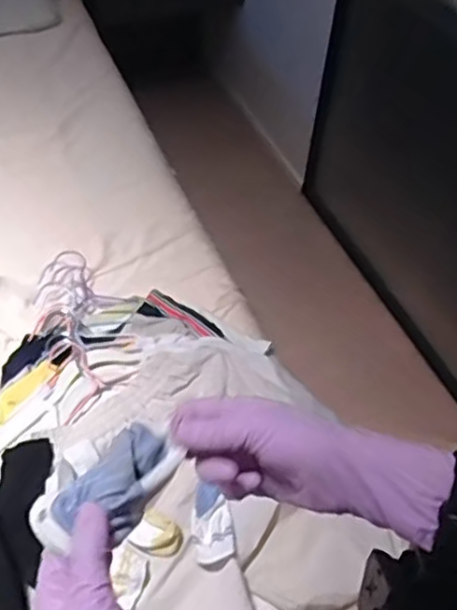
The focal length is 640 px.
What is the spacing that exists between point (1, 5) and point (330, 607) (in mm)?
1602

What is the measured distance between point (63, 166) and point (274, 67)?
87.1cm

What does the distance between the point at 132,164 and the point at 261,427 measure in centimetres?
98.6

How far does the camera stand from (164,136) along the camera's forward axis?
7.601 feet

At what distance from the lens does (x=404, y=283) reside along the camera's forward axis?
1.779m

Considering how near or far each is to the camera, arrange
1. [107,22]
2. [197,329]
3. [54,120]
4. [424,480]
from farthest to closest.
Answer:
1. [107,22]
2. [54,120]
3. [197,329]
4. [424,480]

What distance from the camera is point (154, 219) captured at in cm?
121.6

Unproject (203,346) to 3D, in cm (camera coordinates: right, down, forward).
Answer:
(-3.7, 6.0, 94.9)

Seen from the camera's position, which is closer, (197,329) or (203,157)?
(197,329)

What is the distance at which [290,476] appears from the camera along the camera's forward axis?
406 mm

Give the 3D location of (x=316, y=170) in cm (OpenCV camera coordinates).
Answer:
(26.5, -40.8, 192.2)

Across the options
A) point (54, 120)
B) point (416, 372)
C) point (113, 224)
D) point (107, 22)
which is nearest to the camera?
point (113, 224)

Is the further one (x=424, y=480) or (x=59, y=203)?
(x=59, y=203)

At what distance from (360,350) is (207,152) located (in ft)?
3.153

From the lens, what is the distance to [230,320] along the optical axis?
1086 millimetres

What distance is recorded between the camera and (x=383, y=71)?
1.548m

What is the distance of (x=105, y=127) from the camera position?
1.362 meters

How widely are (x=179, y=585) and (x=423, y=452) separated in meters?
0.451

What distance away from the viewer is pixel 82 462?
31.45 inches

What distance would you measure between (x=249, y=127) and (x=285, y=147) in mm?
206

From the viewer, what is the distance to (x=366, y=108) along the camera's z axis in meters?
1.665

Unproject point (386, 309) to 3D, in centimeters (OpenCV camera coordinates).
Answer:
(43.7, 1.1, 178.5)

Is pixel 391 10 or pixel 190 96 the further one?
pixel 190 96
